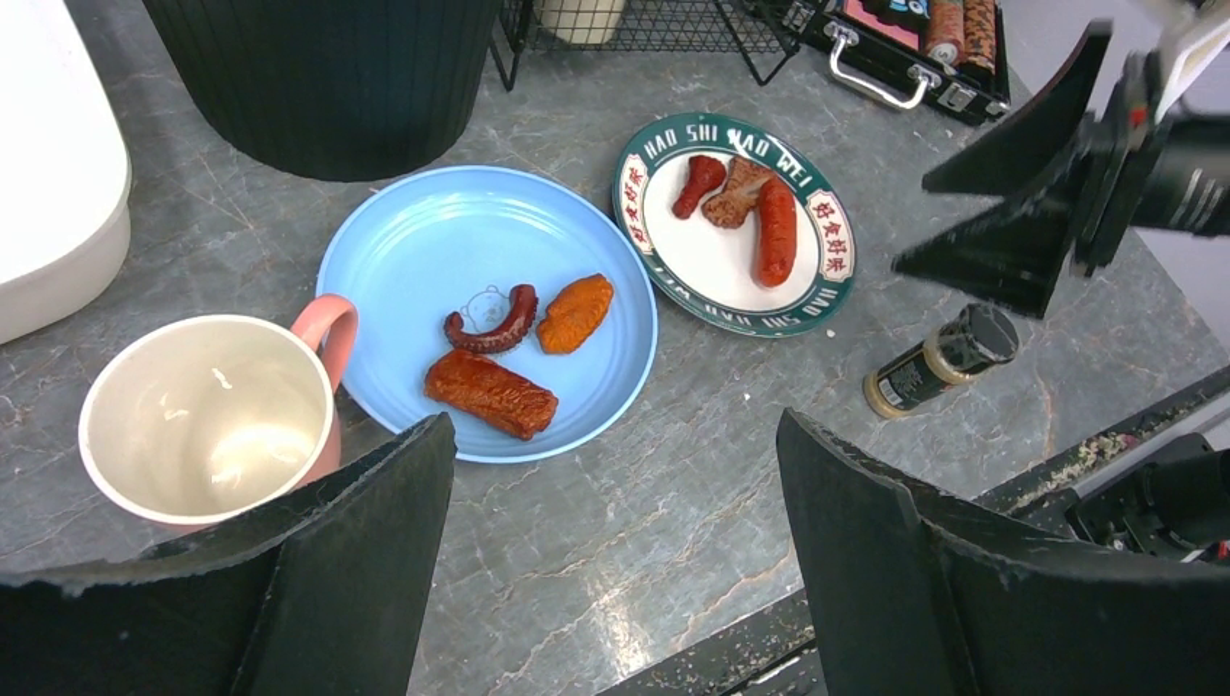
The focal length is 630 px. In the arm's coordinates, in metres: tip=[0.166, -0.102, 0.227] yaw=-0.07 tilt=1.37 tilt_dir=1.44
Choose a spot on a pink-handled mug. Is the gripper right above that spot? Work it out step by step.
Pink-handled mug: at (206, 427)
Spot straight below the gripper: (501, 566)
Offset right in the image ~ -0.145 m
Offset up in the image ~ 0.050 m
Image right, in the arm's axes = (cos(yaw), sin(yaw)) = (cos(-0.07), sin(-0.07)) = (0.998, -0.070)
Image up, in the arm's axes = (-sin(yaw), cos(yaw)) = (0.070, 0.998)
Move = offset right * image right + offset up * image up = -0.145 * (0.998, -0.070) + 0.050 * (0.070, 0.998) = (-0.141, 0.060) m
Goal = tip + move = (0.166, -0.102) + (-0.141, 0.060) = (0.025, -0.042) m
Length of the move = sqrt((-0.141)**2 + 0.060**2) = 0.153 m
Lined up (within 0.02 m)? 0.153 >= 0.02, so no
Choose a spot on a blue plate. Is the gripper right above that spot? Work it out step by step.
Blue plate: at (467, 231)
Spot straight below the gripper: (501, 566)
Offset right in the image ~ -0.041 m
Offset up in the image ~ 0.206 m
Image right, in the arm's axes = (cos(yaw), sin(yaw)) = (cos(-0.07), sin(-0.07)) = (0.998, -0.070)
Image up, in the arm's axes = (-sin(yaw), cos(yaw)) = (0.070, 0.998)
Move = offset right * image right + offset up * image up = -0.041 * (0.998, -0.070) + 0.206 * (0.070, 0.998) = (-0.026, 0.208) m
Goal = tip + move = (0.166, -0.102) + (-0.026, 0.208) = (0.140, 0.106) m
Length of the move = sqrt((-0.026)**2 + 0.208**2) = 0.210 m
Lined up (within 0.02 m)? 0.210 >= 0.02, so no
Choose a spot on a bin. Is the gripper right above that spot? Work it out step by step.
Bin: at (331, 83)
Spot straight below the gripper: (501, 566)
Offset right in the image ~ -0.121 m
Offset up in the image ~ 0.228 m
Image right, in the arm's axes = (cos(yaw), sin(yaw)) = (cos(-0.07), sin(-0.07)) = (0.998, -0.070)
Image up, in the arm's axes = (-sin(yaw), cos(yaw)) = (0.070, 0.998)
Move = offset right * image right + offset up * image up = -0.121 * (0.998, -0.070) + 0.228 * (0.070, 0.998) = (-0.105, 0.236) m
Goal = tip + move = (0.166, -0.102) + (-0.105, 0.236) = (0.061, 0.134) m
Length of the move = sqrt((-0.105)**2 + 0.236**2) = 0.258 m
Lined up (within 0.02 m)? 0.258 >= 0.02, so no
